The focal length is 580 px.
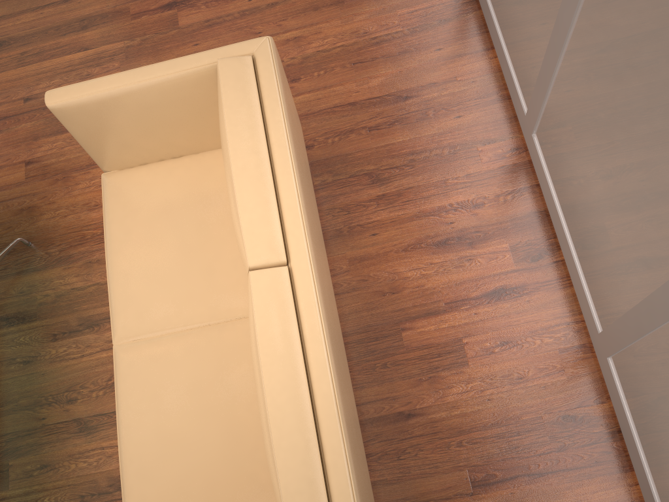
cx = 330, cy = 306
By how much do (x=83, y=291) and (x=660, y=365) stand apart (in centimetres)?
242

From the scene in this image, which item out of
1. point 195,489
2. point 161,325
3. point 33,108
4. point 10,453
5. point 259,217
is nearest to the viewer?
point 259,217

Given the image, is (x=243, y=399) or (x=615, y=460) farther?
(x=615, y=460)

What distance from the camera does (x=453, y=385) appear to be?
94.4 inches

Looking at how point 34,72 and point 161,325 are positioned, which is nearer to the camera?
point 161,325

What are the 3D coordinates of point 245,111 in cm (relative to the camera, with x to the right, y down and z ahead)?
(-28, -65, 193)

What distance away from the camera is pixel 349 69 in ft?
9.53

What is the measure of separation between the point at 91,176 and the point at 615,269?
2451 mm

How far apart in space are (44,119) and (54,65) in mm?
348

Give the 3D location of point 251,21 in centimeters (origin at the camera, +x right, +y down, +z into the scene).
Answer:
(-42, -152, 307)

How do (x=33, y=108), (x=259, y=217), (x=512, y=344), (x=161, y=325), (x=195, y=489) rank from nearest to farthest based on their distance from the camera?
(x=259, y=217)
(x=195, y=489)
(x=161, y=325)
(x=512, y=344)
(x=33, y=108)

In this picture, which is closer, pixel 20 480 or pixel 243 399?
pixel 243 399

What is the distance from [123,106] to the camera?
84.1 inches

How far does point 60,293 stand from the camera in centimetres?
276

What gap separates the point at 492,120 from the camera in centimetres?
272

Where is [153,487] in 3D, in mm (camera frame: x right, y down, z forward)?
(-620, 633, 2017)

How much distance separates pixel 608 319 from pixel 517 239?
56 centimetres

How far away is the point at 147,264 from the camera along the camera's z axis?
2.26m

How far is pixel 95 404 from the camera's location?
258cm

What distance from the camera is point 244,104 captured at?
76.2 inches

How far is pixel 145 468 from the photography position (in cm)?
204

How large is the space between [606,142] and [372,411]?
1325mm

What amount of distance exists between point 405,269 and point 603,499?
120 centimetres
